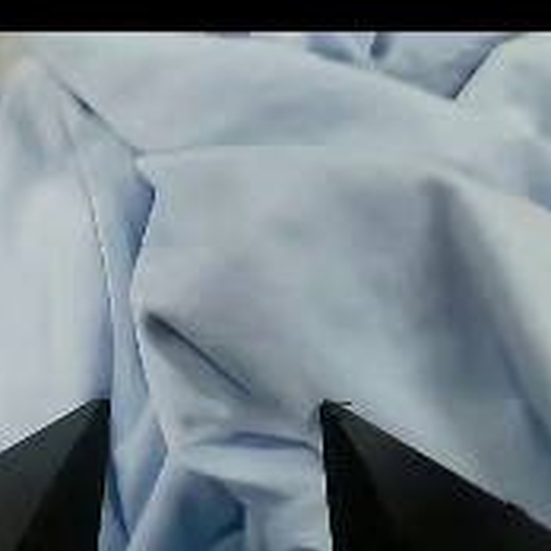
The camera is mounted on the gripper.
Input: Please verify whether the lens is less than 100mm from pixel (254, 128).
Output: No.
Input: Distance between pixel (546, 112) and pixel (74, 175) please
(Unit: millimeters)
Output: Straight line: 151mm.
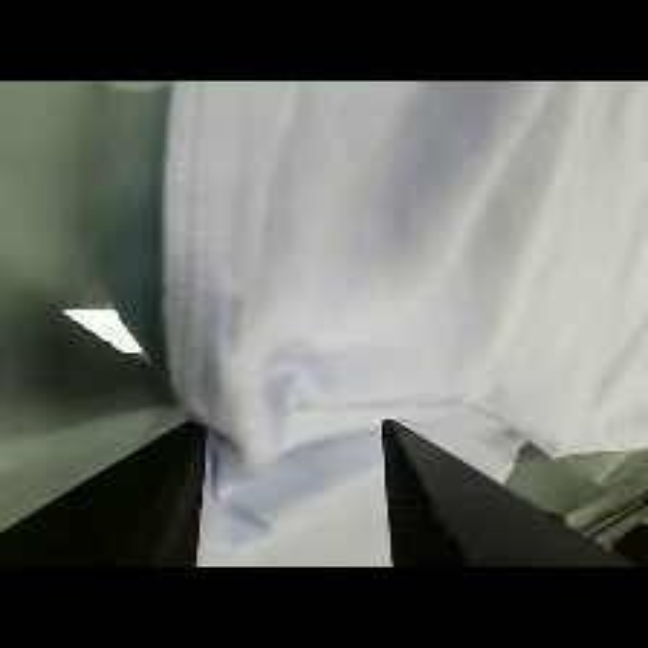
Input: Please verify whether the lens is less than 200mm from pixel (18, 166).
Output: Yes.
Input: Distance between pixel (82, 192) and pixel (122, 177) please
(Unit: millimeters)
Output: Straight line: 7mm.
